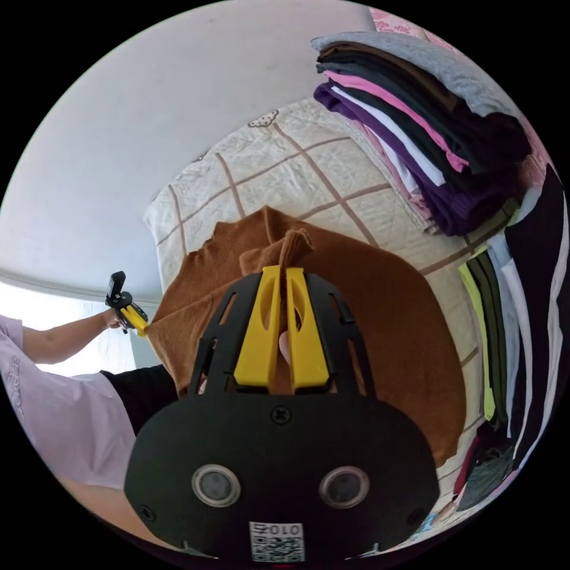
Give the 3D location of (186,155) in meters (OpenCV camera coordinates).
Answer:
(-0.348, -0.470, 0.403)

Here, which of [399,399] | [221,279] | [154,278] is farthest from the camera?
[154,278]

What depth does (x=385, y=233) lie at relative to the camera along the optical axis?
27.9cm

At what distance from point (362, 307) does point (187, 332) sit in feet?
1.30

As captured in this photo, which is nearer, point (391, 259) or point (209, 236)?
point (391, 259)

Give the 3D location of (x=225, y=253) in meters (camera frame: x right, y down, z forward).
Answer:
(-0.145, -0.087, 0.378)

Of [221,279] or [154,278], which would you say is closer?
[221,279]

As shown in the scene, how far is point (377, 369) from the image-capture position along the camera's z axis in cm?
23.4

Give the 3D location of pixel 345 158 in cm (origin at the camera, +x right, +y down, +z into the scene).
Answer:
(14.8, -32.5, 32.1)

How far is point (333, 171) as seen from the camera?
32.5 cm

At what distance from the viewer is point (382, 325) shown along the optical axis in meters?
0.24

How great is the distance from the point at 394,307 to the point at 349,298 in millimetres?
78

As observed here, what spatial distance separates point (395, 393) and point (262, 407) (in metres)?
0.30

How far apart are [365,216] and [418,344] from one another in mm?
258

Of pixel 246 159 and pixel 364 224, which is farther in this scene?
pixel 246 159

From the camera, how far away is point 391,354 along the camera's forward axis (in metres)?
0.23

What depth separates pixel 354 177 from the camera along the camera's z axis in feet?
1.01

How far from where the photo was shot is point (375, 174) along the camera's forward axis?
0.30 meters

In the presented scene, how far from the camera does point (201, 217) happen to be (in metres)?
0.44

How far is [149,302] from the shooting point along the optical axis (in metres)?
1.28

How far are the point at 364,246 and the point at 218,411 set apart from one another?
0.944 ft

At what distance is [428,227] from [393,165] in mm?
142

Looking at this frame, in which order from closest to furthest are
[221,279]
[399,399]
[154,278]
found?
[399,399] → [221,279] → [154,278]
